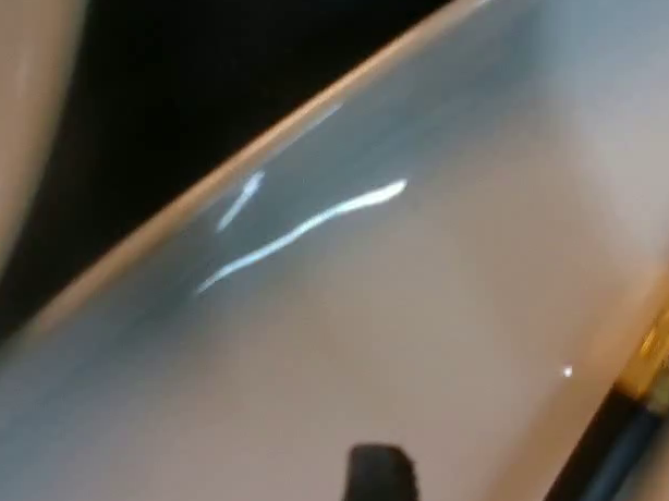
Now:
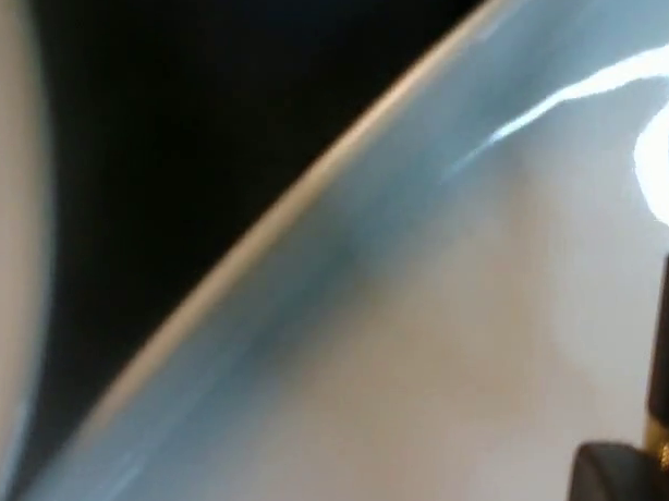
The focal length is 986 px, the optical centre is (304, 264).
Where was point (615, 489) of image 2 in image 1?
on the gripper
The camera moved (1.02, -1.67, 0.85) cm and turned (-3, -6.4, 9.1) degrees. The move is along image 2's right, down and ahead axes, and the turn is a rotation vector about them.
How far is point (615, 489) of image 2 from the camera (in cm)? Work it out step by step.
In image 1: it moves with the camera, so can't triangulate
Depth ≈ 10.0 cm
